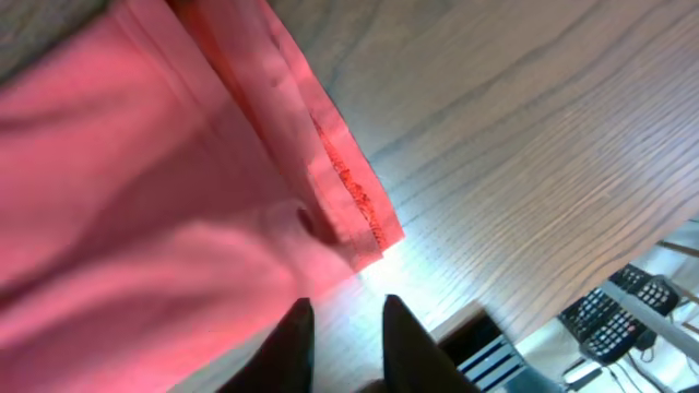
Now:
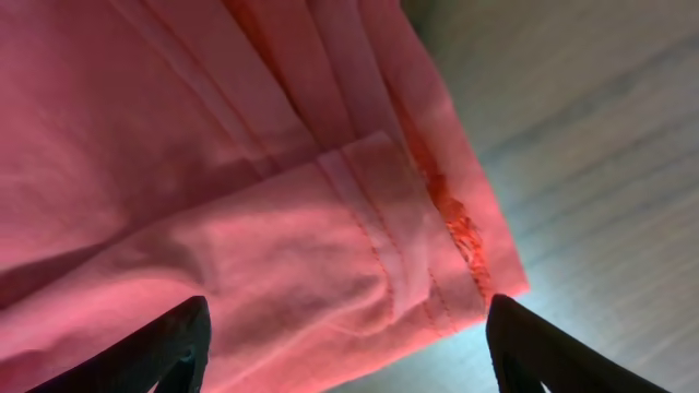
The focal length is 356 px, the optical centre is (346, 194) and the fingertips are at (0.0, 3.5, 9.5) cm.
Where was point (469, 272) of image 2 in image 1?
[369, 229]
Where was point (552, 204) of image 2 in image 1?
[414, 185]
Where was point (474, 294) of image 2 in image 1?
[373, 242]
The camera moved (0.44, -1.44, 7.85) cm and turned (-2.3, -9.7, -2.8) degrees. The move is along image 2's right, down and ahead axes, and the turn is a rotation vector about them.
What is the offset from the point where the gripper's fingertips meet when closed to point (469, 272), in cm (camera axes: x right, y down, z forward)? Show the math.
Same point in image 1: (369, 229)
Lens distortion: small
Without the rotation = (369, 229) rotated by (2.3, 9.7, 2.8) degrees = (429, 218)
Shift in y = 218 - 272 = -54 px
Pixels from centre = 218 - 194 = 24 px
Depth = (focal length * move down - pixels from centre * move ahead) / shift = (356 * (-1.44) - 24 * 7.85) / (-54) = (-512.64 - 188.4) / (-54) = -701.04 / (-54) = 13.0 cm
Right of the camera = (x - centre x) * depth / focal length = (469 - 346) * 13.0 / 356 = 4.5 cm
Down from the camera = (y - centre y) * depth / focal length = (272 - 194) * 13.0 / 356 = 2.8 cm
Offset = (right, down, depth) - fingertips = (4.5, 2.8, 13.0) - (0.0, 3.5, 9.5) = (4.5, -0.7, 3.5) cm
Between the fingers? no
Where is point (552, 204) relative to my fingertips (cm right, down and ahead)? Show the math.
Same point in image 1: (414, 185)
Lens distortion: small
Without the rotation = (414, 185) rotated by (2.3, 9.7, 2.8) degrees = (480, 175)
Shift in x = 480 - 552 = -72 px
Pixels from centre = 480 - 346 = 134 px
Depth = (focal length * move right - pixels from centre * move ahead) / shift = (356 * 0.44 - 134 * 7.85) / (-72) = (156.64 - 1051.9) / (-72) = -895.26 / (-72) = 12.4 cm
Right of the camera = (x - centre x) * depth / focal length = (552 - 346) * 12.4 / 356 = 7.2 cm
Down from the camera = (y - centre y) * depth / focal length = (204 - 194) * 12.4 / 356 = 0.3 cm
Offset = (right, down, depth) - fingertips = (7.2, 0.3, 12.4) - (0.0, 3.5, 9.5) = (7.2, -3.2, 2.9) cm
Between the fingers? no
